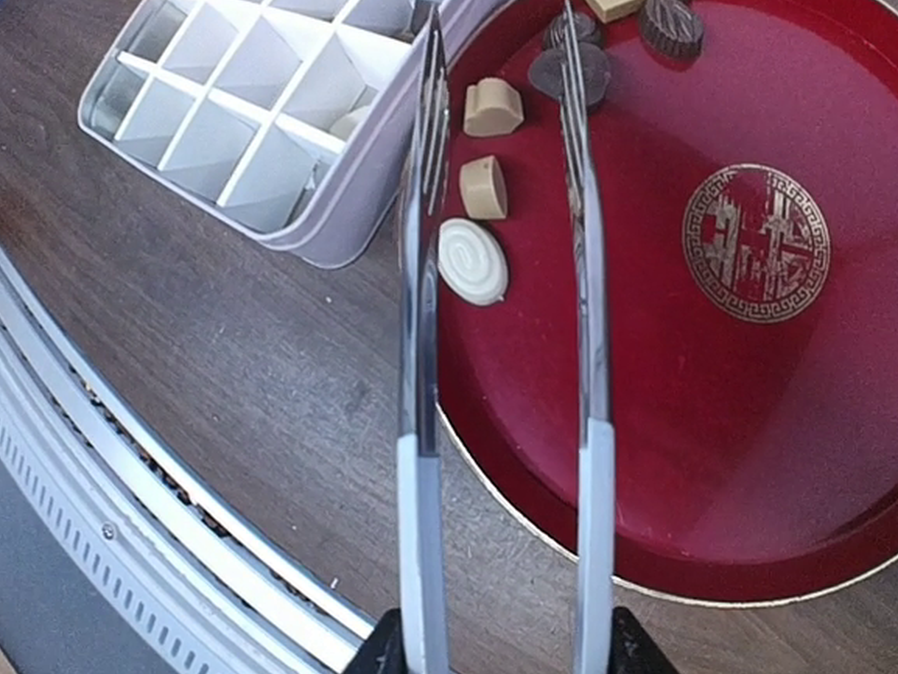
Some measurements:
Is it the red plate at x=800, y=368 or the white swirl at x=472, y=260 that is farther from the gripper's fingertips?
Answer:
red plate
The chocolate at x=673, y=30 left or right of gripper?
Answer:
right
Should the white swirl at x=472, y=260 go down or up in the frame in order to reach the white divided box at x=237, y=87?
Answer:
up
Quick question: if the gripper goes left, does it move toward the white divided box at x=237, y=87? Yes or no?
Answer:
yes
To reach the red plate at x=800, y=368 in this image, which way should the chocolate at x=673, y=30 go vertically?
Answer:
down
